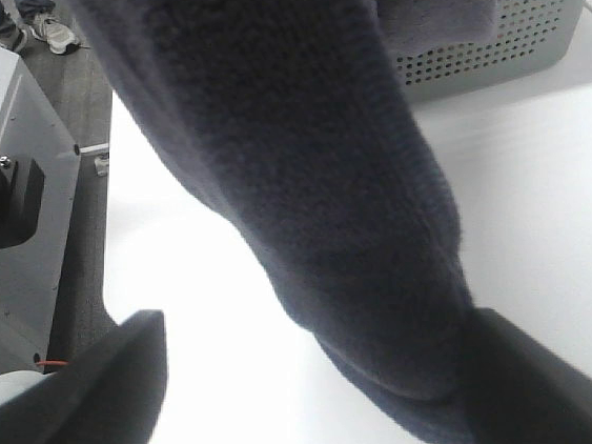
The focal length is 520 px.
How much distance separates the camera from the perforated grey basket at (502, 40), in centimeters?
48.0cm
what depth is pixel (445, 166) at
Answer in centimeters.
47.3cm
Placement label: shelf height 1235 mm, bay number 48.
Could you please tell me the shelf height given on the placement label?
The shelf height on the label is 1235 mm.
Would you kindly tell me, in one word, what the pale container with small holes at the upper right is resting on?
Table
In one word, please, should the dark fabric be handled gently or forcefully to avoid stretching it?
Gently
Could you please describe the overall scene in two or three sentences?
A large piece of dark fabric fills much of the view above a white surface, with the dark, blurry tips of a gripper at the bottom edge. Part of a pale container with small holes shows at the upper right. A grey structure and a dark floor are visible on the left.
